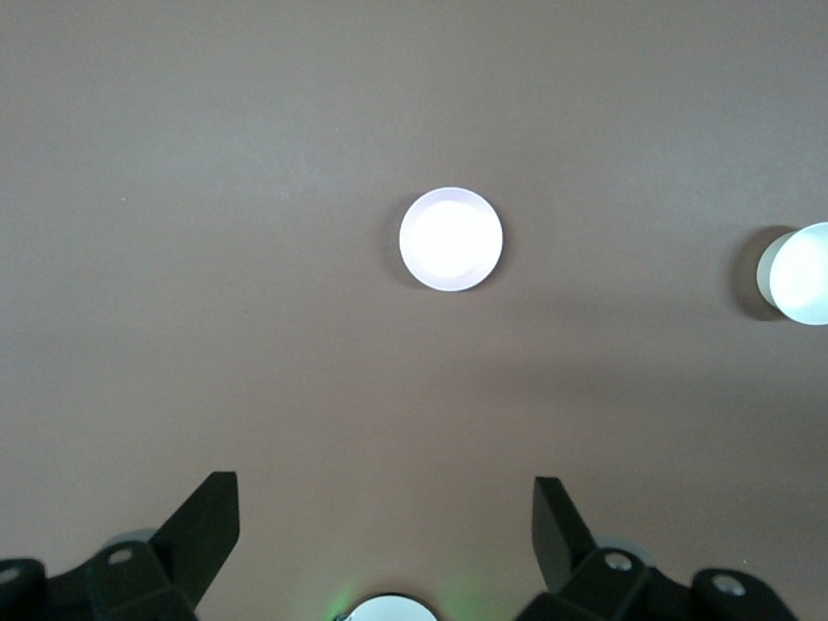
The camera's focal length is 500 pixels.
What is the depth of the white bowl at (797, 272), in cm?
58.3
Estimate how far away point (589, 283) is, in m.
0.63
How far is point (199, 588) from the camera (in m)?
0.12
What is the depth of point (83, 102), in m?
0.62
